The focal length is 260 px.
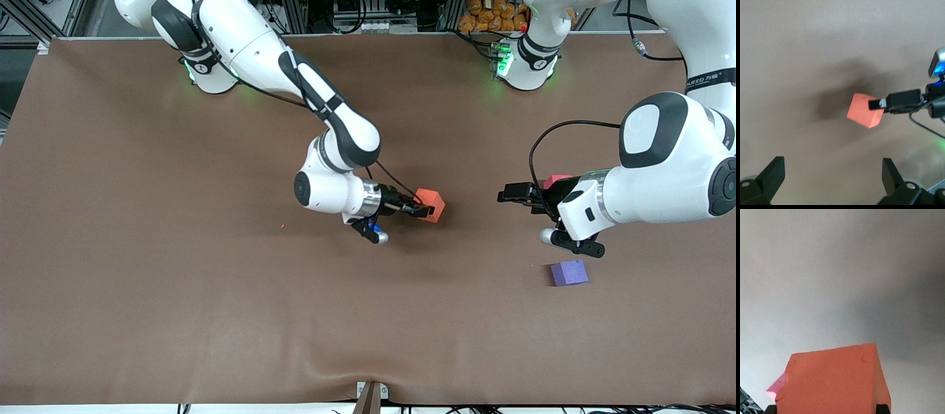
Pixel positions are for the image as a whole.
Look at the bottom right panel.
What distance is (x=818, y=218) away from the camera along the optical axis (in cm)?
24.7

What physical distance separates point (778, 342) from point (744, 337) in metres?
0.162

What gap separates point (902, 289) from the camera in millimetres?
235

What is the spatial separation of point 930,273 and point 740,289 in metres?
0.353

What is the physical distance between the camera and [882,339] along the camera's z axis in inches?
11.66

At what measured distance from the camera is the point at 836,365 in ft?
0.524

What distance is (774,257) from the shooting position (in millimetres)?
331

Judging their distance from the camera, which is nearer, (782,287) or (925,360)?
(925,360)

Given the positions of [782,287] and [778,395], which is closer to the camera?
[778,395]

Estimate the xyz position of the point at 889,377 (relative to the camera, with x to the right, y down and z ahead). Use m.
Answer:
(0.062, 0.086, 0.334)

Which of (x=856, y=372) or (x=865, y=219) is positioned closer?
(x=856, y=372)

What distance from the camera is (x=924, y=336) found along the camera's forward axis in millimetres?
253

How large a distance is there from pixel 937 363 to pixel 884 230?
5.69 inches

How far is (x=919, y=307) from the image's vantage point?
0.235 meters

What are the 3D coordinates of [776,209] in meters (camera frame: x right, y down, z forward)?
(-0.069, -0.107, 0.277)

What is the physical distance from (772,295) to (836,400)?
0.286 m

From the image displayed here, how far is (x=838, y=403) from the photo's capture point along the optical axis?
0.136 metres
